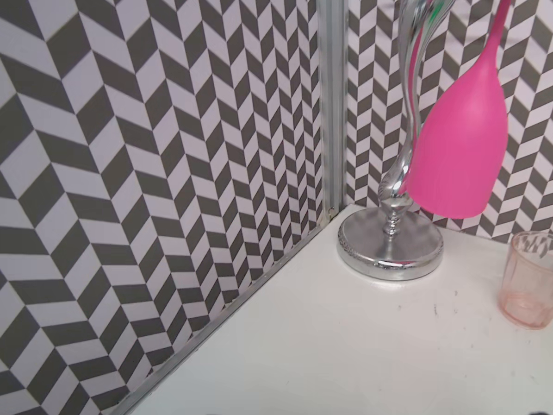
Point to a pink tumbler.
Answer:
(535,279)

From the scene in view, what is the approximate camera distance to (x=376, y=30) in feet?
1.427

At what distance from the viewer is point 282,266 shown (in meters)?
0.412

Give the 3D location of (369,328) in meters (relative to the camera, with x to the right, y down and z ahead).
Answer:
(0.099, 0.120, 0.308)

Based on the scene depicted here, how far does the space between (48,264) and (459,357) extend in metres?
0.353

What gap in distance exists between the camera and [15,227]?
0.257 meters

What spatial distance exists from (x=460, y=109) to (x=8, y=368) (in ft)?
1.268

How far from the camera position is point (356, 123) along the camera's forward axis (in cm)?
50.5

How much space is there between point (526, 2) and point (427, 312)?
1.143 feet

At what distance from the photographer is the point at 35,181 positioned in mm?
261

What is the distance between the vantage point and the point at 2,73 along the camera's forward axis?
239 mm

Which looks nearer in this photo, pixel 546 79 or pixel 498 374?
pixel 498 374

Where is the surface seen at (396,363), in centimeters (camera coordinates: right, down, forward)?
(11.3, 13.9, 26.7)

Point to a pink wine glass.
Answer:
(461,140)

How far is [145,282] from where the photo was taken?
1.114 ft

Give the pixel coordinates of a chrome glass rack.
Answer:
(389,250)

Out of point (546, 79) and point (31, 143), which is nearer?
point (31, 143)

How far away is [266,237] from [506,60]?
388 millimetres

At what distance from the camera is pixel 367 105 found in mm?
483

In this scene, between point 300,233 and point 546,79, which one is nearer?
point 546,79
